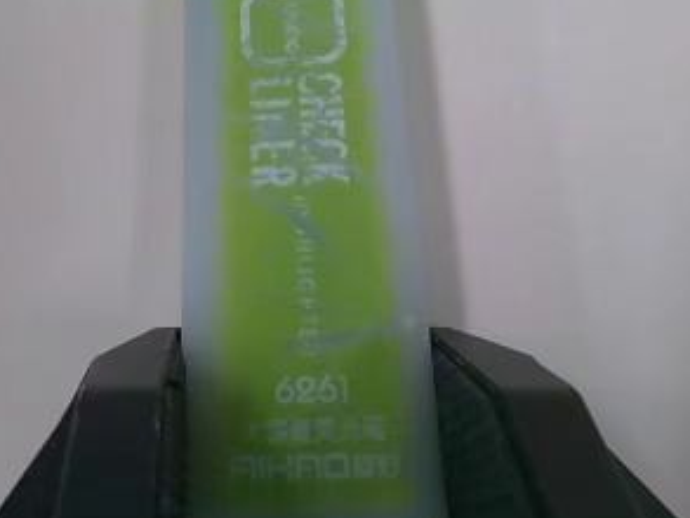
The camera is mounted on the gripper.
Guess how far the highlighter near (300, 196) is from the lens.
around 9.2 cm
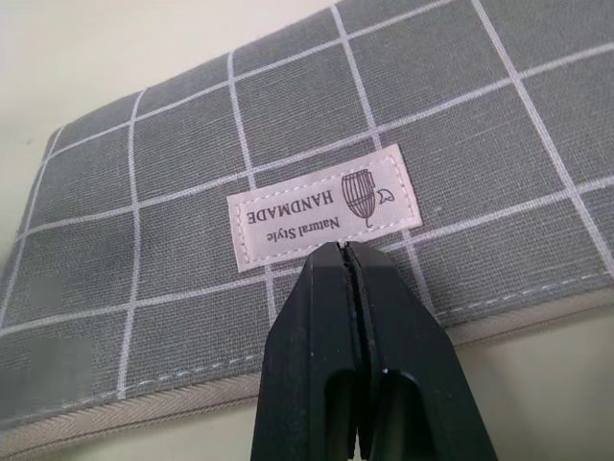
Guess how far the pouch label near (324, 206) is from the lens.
around 10.8 cm
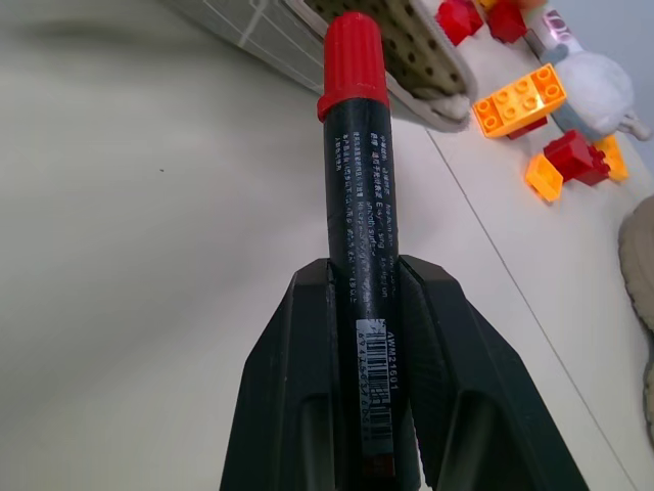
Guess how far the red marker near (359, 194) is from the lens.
around 9.2 cm
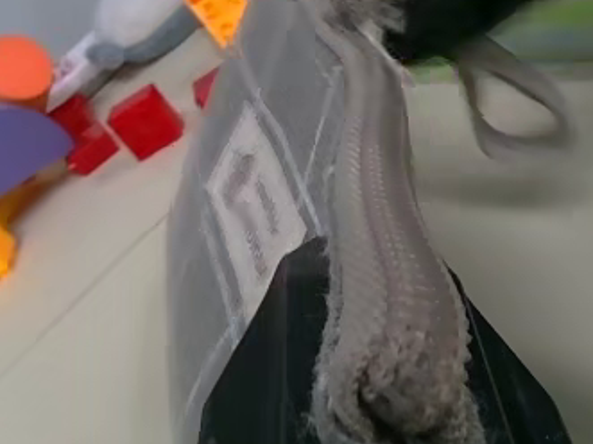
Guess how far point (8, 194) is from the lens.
around 44.4 cm
